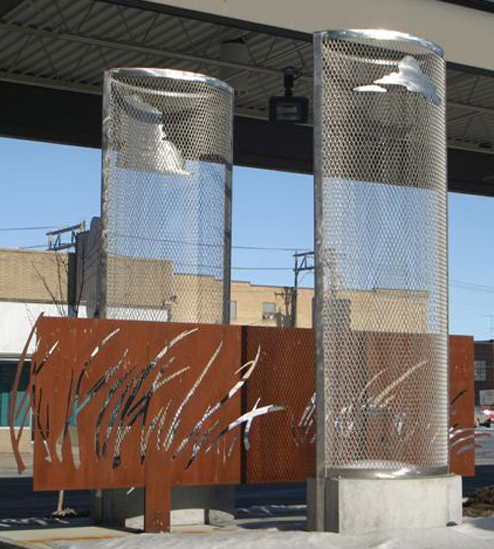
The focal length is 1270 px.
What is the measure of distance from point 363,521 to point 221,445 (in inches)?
89.5

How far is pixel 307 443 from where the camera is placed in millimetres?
15789

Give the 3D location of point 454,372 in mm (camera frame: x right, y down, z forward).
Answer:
(2816, 1328, 17172)

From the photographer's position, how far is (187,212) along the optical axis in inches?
659

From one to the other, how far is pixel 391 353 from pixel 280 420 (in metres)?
1.81

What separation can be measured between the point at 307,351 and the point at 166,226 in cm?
255

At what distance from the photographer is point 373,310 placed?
14602 mm

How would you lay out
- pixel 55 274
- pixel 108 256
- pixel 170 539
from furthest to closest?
pixel 55 274
pixel 108 256
pixel 170 539

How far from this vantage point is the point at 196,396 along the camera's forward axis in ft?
49.1

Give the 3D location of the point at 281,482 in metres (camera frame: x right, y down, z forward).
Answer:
(0.42, 2.53, 15.41)

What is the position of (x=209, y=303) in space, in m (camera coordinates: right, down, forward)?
(-0.49, 0.39, 16.78)

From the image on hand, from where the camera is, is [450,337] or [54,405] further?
[450,337]

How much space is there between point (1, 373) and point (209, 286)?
2838 cm

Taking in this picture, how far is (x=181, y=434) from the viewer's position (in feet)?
48.5

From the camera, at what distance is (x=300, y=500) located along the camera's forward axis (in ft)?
70.5

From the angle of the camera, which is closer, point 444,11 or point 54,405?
point 54,405

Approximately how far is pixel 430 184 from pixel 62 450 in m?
5.29

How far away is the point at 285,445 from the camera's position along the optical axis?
15.6m

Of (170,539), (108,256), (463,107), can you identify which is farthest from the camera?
(463,107)

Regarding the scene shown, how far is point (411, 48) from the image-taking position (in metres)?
15.0

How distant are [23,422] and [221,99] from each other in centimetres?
548

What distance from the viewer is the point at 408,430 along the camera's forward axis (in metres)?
14.4

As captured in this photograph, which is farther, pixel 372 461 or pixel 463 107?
pixel 463 107
